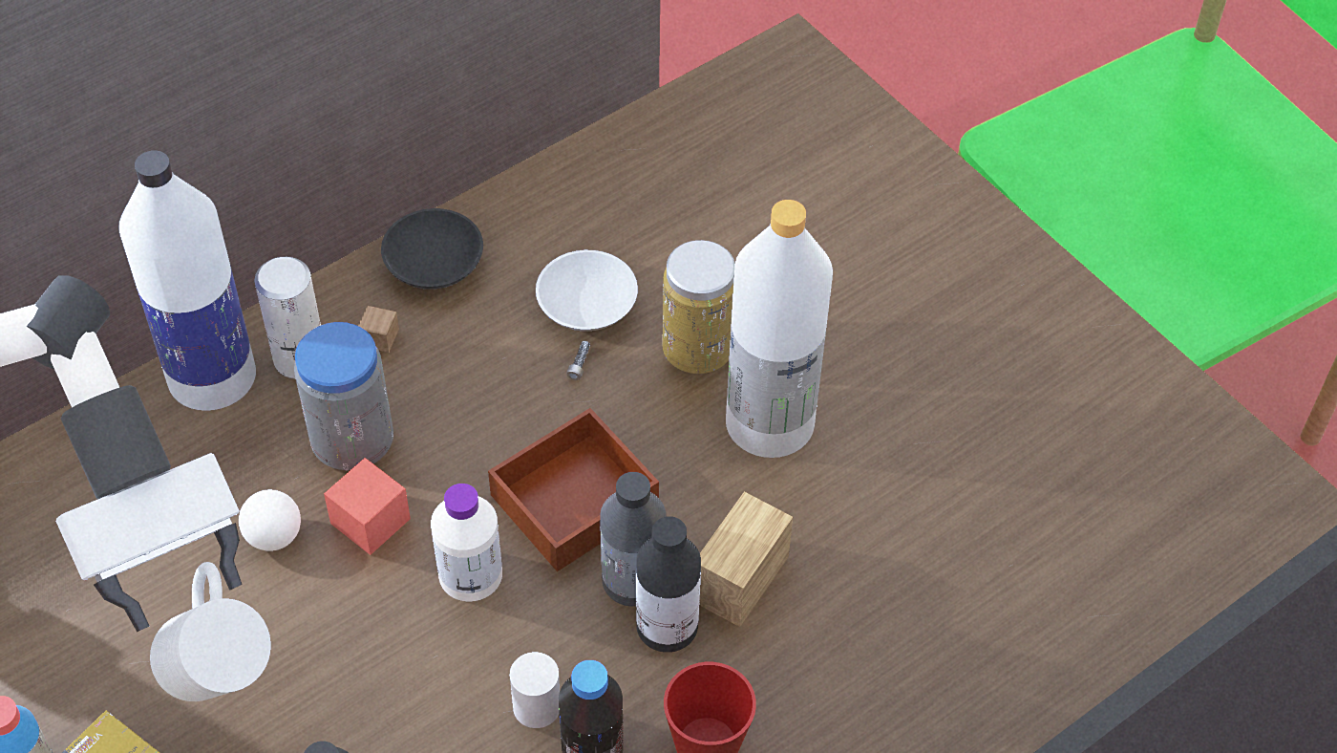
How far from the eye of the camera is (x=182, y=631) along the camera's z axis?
5.339 ft

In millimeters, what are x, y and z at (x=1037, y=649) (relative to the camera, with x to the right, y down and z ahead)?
(338, 249, 1859)

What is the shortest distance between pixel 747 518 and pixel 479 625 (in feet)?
0.868

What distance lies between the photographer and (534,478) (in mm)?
1961

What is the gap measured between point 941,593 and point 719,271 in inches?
14.56

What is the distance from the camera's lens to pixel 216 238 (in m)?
1.851

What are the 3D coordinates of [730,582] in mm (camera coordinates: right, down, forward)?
(55, 184, 1819)

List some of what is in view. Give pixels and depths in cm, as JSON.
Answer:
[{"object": "mug", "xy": [210, 644], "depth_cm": 163.5}, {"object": "tray", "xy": [564, 486], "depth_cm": 195.5}]

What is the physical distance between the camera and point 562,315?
207.6 centimetres

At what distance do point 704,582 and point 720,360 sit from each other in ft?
0.899

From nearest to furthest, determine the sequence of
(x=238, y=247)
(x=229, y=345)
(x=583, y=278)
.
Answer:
(x=229, y=345) → (x=583, y=278) → (x=238, y=247)

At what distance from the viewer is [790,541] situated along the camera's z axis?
1.892 m

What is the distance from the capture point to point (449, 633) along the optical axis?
186.2 cm

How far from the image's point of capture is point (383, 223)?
2592 millimetres

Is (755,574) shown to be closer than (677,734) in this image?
No

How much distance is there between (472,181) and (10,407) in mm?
648

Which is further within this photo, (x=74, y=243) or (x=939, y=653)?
(x=74, y=243)

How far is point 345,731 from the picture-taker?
5.911 ft
